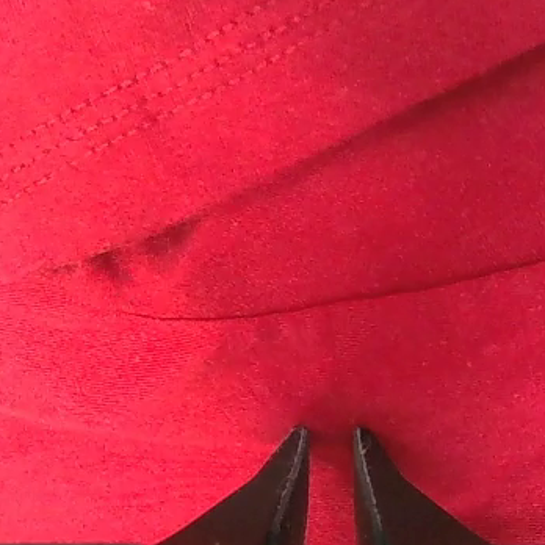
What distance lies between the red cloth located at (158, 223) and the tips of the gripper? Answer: It measures 0.064 metres.
